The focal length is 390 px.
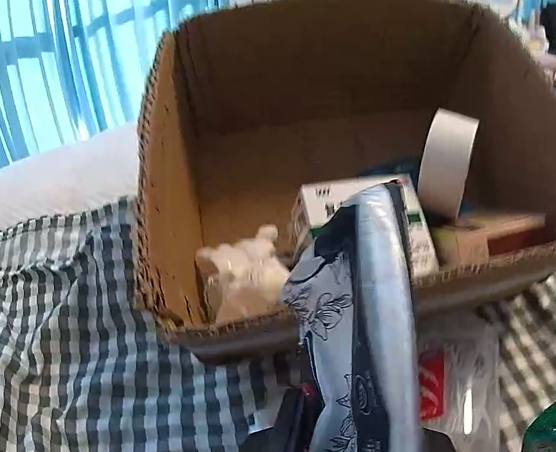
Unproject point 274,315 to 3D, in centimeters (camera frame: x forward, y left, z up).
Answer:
(16.2, 0.2, -3.8)

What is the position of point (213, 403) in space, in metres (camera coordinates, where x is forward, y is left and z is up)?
(0.247, 0.048, -0.121)

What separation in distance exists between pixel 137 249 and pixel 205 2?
2095 mm

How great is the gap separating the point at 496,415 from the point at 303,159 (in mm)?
267

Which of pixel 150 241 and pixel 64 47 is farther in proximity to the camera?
pixel 64 47

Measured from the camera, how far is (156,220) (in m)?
0.199

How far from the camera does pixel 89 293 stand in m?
0.303

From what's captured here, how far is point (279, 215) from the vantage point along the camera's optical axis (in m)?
0.331

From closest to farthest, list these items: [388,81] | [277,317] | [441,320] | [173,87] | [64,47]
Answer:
[277,317] < [441,320] < [173,87] < [388,81] < [64,47]

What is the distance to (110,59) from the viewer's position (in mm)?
1876

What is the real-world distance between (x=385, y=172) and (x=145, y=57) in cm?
201.7

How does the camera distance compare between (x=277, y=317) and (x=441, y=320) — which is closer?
(x=277, y=317)

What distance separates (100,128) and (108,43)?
1.632ft

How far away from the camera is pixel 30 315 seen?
298 millimetres

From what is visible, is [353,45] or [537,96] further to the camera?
[353,45]

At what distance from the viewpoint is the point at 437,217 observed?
0.246m

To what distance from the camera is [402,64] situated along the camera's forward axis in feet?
1.049

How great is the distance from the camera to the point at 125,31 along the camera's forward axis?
5.960ft

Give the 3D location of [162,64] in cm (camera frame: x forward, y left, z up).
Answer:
(23.4, 7.9, 11.0)

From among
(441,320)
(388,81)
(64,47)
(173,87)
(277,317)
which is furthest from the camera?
(64,47)

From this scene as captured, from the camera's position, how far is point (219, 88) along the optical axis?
32.0 centimetres

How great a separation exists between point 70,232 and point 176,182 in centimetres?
16.7

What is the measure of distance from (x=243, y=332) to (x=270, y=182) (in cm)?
19.9
